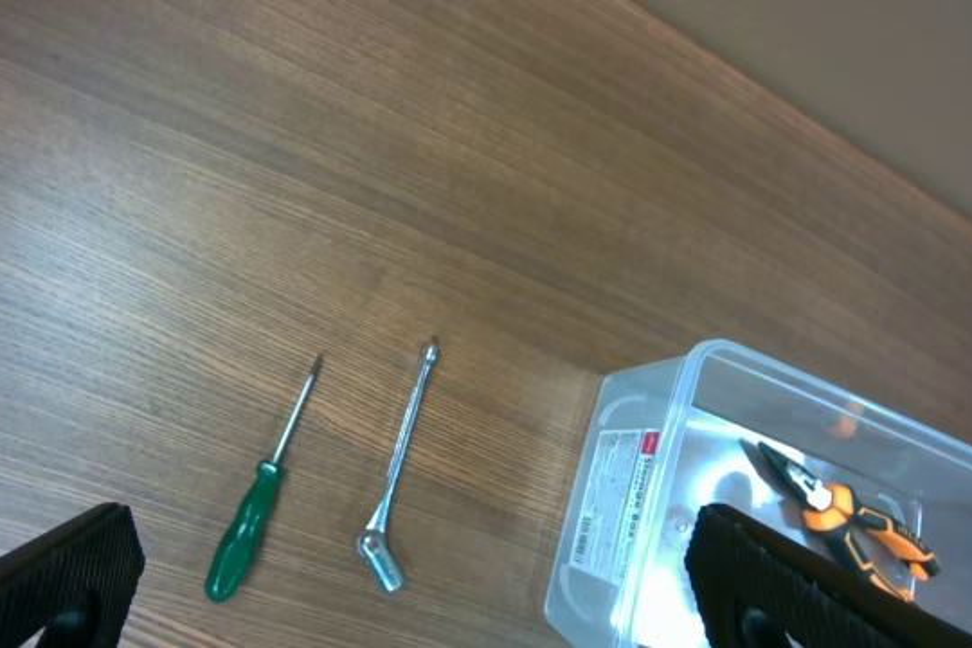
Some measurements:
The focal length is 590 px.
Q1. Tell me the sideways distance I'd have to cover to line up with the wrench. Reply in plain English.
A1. Laterally, the wrench lies away from the gripper tips by 2.6 centimeters to the left.

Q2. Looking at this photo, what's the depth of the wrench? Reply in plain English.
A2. The wrench lies at roughly 32.7 centimeters from the camera.

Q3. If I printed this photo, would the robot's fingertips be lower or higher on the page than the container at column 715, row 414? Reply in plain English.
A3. The robot's fingertips are lower in the photo.

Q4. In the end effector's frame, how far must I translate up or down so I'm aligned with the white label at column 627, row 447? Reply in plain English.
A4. The TCP, moving up or down in the gripper's own frame to center on the white label at column 627, row 447, needs to go 12.7 centimeters down.

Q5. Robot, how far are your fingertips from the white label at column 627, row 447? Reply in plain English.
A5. Measured at the fingertips, my distance to the white label is 25.3 centimeters.

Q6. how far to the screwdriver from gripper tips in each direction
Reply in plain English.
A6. Relative to the jaws and in their own frame, the screwdriver is 9.6 centimeters to the left, 17.0 centimeters down and 15.0 centimeters forward.

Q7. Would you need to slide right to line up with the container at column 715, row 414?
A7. Yes.

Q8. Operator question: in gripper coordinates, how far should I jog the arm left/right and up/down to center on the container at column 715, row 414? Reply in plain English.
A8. Aligning the claw with the container at column 715, row 414 in the gripper's own frame takes 20.4 centimeters to the right and 15.9 centimeters down.

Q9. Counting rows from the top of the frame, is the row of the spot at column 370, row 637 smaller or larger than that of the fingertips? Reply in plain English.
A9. The row number is larger for the spot at column 370, row 637.

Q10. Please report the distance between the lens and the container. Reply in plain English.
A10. Looking through the camera, the container is about 40.0 centimeters away.

